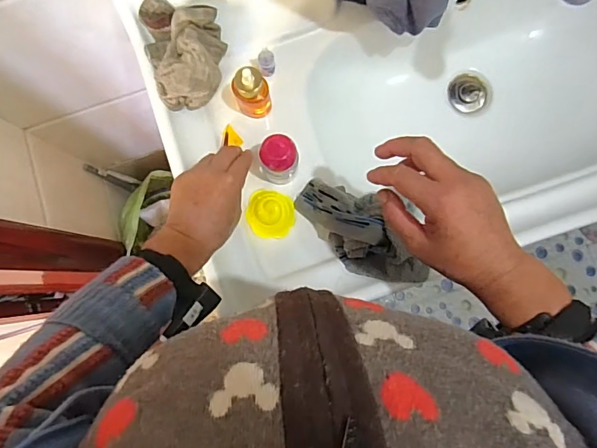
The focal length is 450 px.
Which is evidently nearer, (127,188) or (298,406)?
(298,406)

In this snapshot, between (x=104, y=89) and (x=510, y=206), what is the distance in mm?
673

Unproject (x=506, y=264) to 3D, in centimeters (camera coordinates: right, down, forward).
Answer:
(16.7, 3.3, 36.3)

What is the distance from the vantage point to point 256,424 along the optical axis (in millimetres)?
183

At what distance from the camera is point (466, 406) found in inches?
7.81

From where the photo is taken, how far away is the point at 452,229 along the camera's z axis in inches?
14.23

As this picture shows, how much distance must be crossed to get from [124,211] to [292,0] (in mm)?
689

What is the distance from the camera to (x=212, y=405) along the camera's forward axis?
0.635 ft

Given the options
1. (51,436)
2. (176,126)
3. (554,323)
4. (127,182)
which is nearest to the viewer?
(51,436)

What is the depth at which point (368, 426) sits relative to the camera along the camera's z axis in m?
0.177

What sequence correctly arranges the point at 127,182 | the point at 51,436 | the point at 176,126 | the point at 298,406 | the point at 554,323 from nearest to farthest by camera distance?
the point at 298,406 → the point at 51,436 → the point at 554,323 → the point at 176,126 → the point at 127,182

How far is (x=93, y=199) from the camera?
101.7cm

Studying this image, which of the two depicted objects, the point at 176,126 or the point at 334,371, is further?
the point at 176,126

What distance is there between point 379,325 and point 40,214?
75.0 centimetres

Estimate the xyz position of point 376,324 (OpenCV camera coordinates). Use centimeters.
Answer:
(4.3, 5.6, 25.0)

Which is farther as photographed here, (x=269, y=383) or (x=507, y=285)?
(x=507, y=285)

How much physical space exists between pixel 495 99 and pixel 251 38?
0.408 m

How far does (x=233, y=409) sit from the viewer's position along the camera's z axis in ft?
0.625

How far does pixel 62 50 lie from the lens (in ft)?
2.204

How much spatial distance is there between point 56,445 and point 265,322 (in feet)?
0.394

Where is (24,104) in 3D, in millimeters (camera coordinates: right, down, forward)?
(-475, -208, 785)

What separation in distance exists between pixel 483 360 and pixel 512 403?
0.029 metres

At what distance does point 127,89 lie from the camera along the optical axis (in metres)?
0.784
